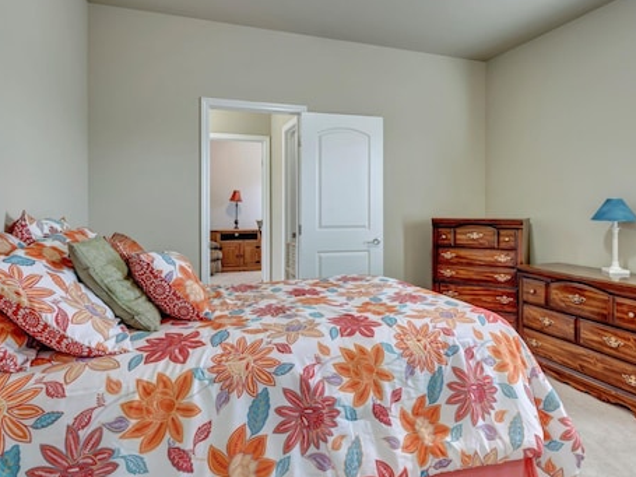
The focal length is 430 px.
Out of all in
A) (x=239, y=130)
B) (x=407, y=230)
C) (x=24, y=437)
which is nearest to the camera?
(x=24, y=437)

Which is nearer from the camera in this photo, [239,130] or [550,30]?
[550,30]

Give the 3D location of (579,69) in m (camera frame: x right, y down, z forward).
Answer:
(2.10, -1.36, 3.25)

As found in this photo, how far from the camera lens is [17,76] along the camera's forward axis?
6.18 ft

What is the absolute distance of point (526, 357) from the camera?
1.76 m

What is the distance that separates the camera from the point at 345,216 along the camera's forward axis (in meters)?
3.82

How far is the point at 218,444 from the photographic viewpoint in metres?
1.33

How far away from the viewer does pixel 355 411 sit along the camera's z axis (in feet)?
4.82

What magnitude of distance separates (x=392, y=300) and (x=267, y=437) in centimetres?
90

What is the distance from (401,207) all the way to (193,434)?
3.17 m

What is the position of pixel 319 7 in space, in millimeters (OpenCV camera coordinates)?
(14, -1765, 3165)

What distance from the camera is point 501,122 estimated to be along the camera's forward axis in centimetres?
414

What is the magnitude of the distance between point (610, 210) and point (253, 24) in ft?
10.1

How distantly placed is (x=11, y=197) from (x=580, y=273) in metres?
3.33

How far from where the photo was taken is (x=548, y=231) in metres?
3.64

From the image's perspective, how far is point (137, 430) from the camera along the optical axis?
4.14 ft

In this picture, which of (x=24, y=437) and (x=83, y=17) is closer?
(x=24, y=437)

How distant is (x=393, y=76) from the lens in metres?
4.00

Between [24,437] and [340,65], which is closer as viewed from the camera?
[24,437]

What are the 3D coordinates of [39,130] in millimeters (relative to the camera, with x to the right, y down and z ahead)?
(-1399, -548, 2199)

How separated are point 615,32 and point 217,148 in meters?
6.79

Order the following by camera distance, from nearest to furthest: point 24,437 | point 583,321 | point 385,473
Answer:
1. point 24,437
2. point 385,473
3. point 583,321

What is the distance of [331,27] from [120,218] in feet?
7.62
